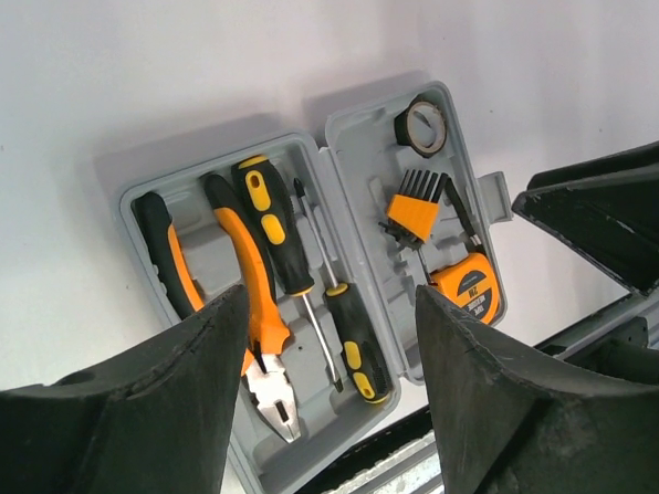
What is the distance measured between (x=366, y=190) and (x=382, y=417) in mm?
154

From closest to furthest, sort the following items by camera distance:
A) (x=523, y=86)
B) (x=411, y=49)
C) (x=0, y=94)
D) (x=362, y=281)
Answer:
(x=0, y=94) < (x=362, y=281) < (x=411, y=49) < (x=523, y=86)

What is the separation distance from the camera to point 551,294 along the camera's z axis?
440 mm

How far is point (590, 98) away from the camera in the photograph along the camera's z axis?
0.48 m

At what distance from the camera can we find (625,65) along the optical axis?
20.41 inches

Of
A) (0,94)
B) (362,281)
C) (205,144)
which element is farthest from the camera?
(362,281)

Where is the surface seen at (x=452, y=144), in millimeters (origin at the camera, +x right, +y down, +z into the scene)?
(96, -80, 333)

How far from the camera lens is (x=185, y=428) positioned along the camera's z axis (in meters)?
0.09

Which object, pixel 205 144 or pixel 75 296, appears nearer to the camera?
pixel 75 296

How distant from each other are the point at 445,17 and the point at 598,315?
1.225ft

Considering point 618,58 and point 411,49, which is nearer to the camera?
point 411,49

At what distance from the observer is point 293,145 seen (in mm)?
255

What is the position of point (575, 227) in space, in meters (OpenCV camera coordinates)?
(0.131, -0.011, 0.225)

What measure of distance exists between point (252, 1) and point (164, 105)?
0.09 metres

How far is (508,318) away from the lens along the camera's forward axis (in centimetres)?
40.1

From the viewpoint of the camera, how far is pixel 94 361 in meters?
0.22

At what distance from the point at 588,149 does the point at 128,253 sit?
48.3 cm

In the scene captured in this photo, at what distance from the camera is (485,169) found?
0.38 m

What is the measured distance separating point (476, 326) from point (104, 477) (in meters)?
0.08

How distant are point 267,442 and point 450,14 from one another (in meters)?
0.35

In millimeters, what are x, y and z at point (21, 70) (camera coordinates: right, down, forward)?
(-144, -83, 202)

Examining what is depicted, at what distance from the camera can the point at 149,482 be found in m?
0.07

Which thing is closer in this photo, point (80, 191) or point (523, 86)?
point (80, 191)
